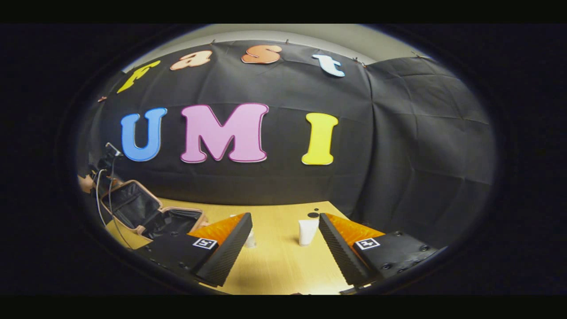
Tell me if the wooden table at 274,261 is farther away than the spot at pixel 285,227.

No.

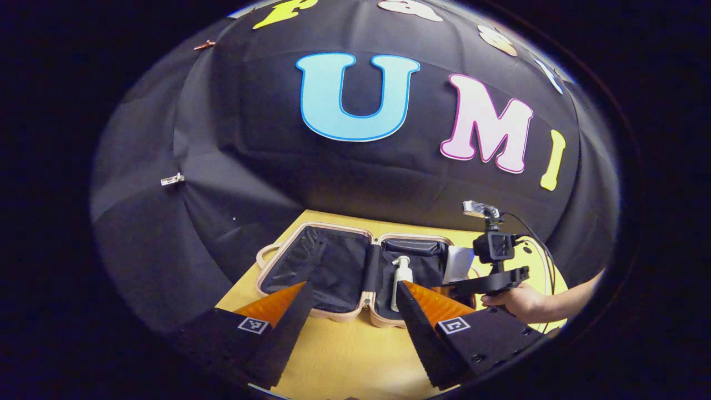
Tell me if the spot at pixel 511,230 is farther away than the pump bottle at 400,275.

Yes.

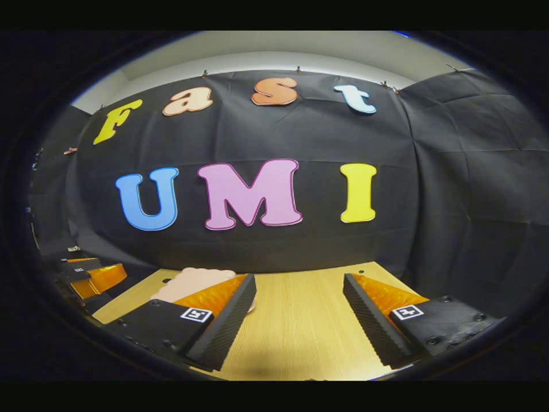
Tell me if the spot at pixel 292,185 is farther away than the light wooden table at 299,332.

Yes.

